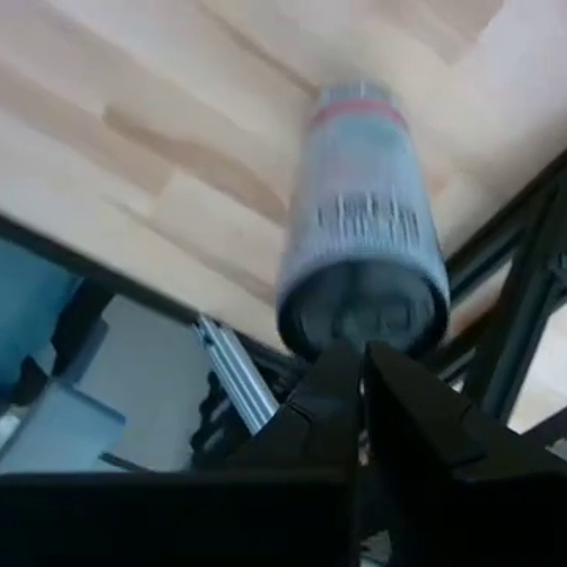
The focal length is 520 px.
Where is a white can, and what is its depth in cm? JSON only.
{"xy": [364, 293], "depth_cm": 15.7}
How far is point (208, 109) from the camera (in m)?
0.28
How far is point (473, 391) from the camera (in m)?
0.26
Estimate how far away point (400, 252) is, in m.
0.15
